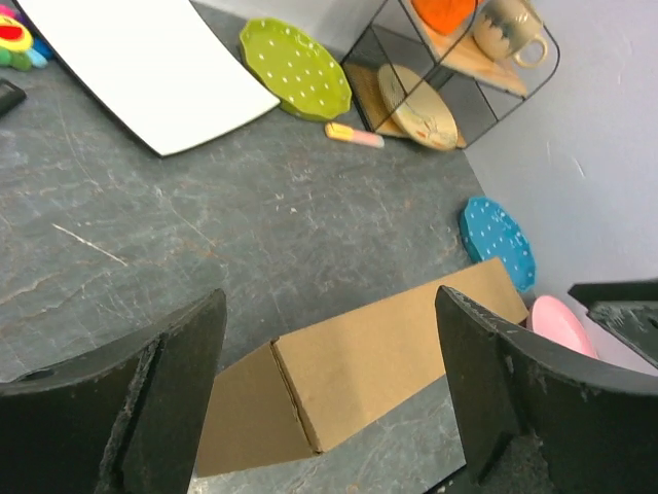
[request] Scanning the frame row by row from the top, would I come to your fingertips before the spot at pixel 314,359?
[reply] Yes.
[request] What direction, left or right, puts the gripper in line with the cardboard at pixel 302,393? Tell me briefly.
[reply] From what I can see, left.
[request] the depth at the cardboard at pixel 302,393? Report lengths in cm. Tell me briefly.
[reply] The cardboard at pixel 302,393 sits about 20.1 cm away.
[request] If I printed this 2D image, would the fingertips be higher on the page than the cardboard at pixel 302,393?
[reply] Yes.
